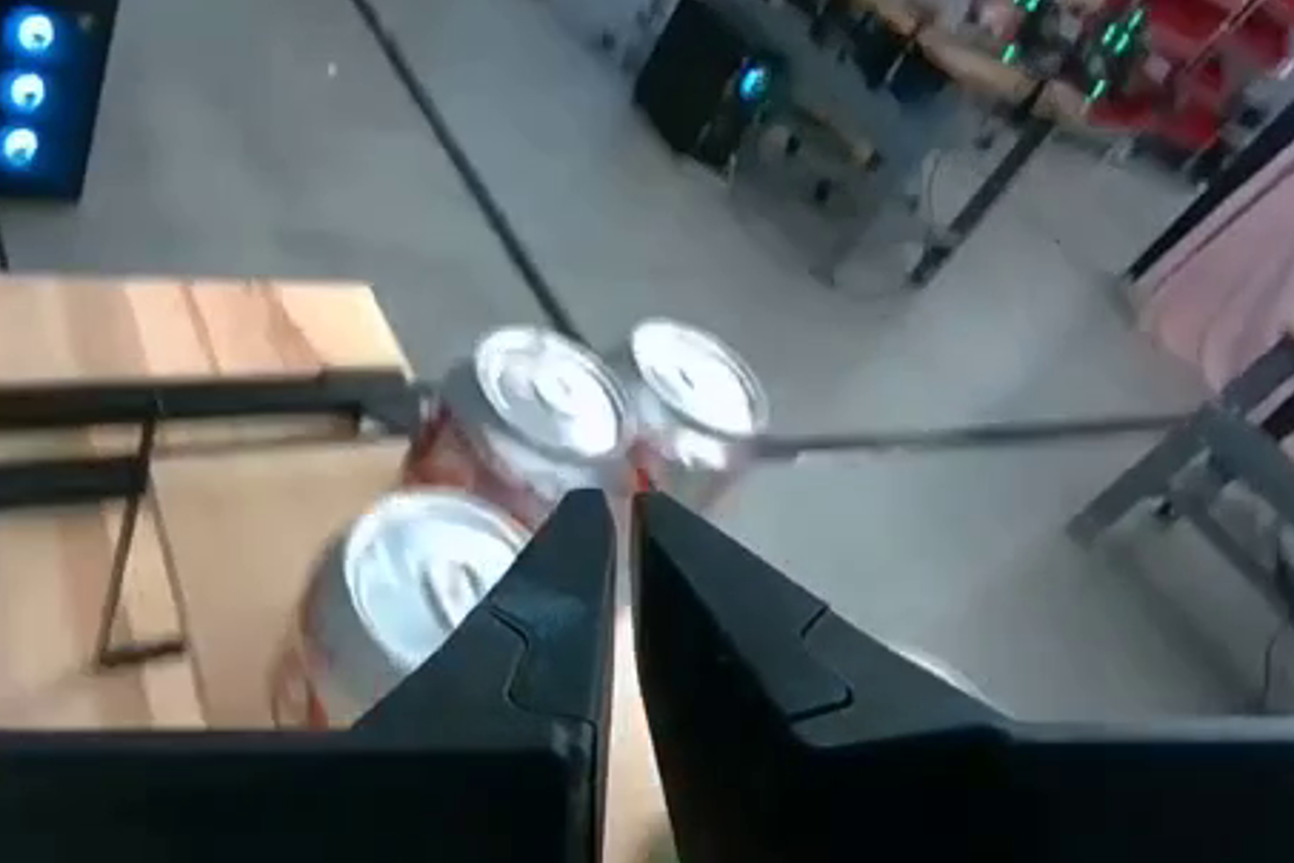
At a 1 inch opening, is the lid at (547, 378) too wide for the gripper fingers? Yep.
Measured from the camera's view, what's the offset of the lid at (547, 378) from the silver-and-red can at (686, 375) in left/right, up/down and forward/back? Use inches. 2 inches left, 0 inches down and 1 inch back.
